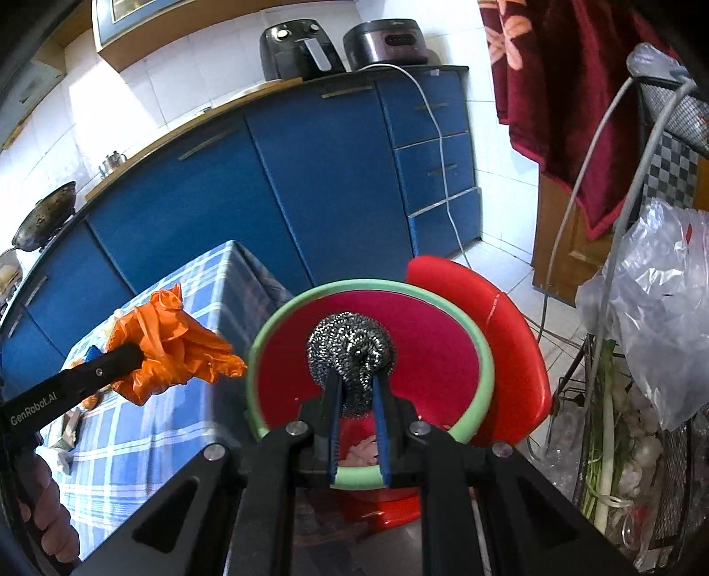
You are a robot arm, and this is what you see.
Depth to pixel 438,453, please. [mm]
63 millimetres.
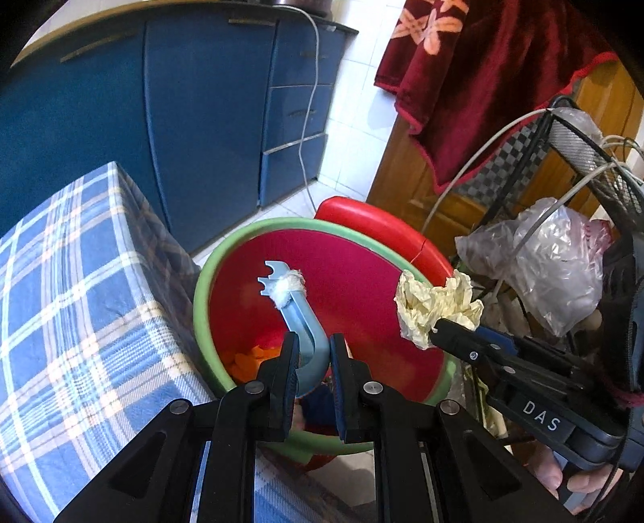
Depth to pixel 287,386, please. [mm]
78 millimetres.
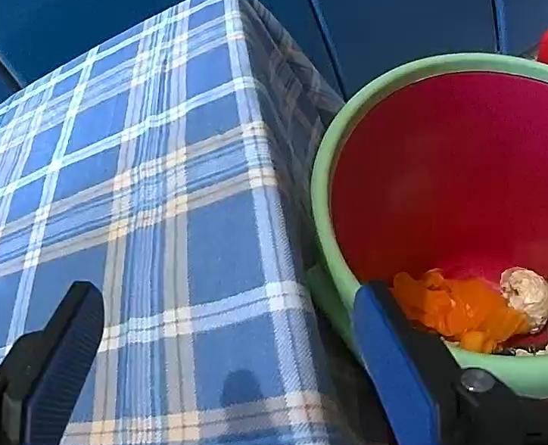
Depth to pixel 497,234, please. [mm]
415 millimetres.
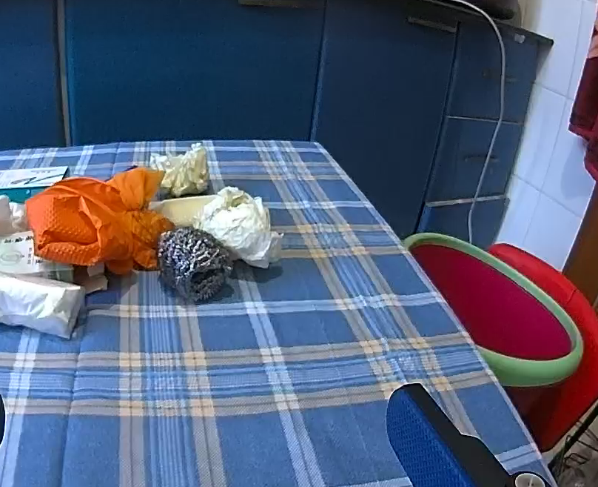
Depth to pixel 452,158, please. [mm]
1161 millimetres.
